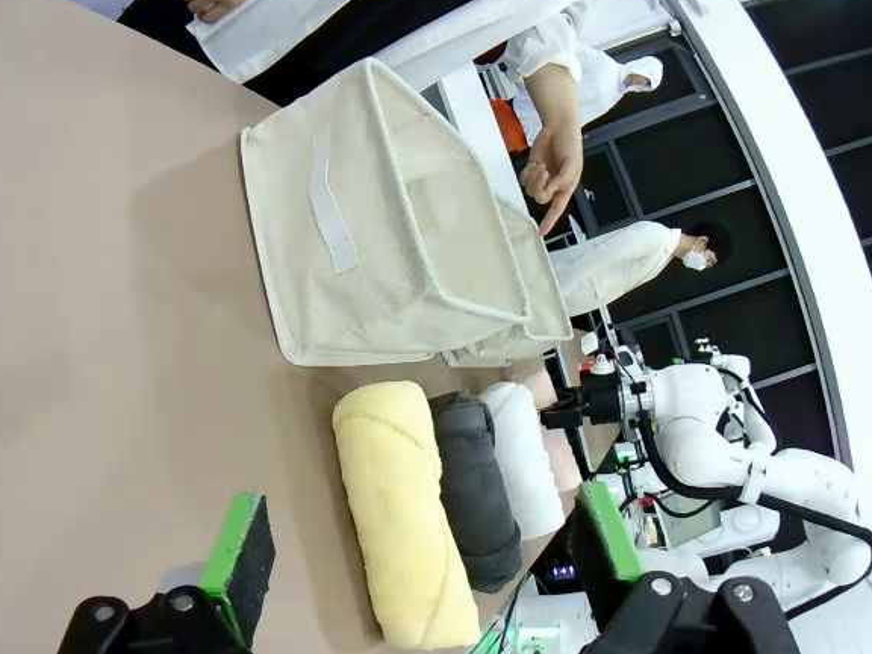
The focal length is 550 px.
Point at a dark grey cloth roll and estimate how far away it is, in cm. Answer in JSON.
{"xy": [480, 492], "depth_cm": 52.8}
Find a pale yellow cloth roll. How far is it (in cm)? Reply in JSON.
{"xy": [398, 530], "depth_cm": 39.6}
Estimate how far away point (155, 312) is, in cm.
31.7
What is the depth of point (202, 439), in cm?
32.1
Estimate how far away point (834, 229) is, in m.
3.256
